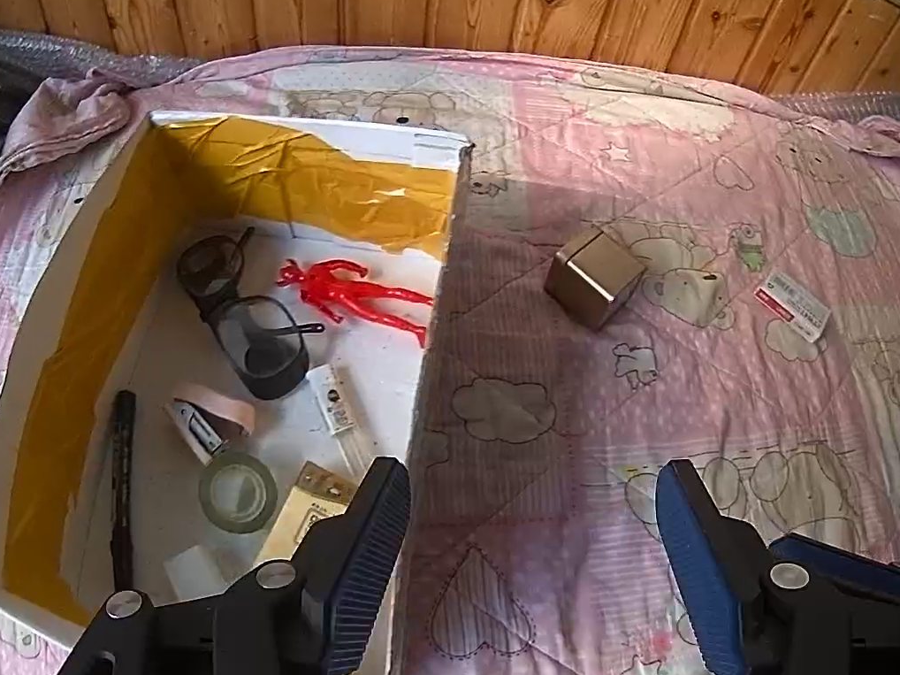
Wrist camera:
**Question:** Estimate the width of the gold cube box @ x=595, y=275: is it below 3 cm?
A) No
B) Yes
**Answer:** A)

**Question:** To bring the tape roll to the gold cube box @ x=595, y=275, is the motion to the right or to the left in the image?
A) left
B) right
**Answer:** B)

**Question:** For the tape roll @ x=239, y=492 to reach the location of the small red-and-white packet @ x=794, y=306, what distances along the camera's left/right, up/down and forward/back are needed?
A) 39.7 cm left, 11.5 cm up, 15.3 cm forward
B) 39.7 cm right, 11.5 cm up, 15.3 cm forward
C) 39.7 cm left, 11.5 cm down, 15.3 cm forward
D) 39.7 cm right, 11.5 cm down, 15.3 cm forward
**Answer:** B)

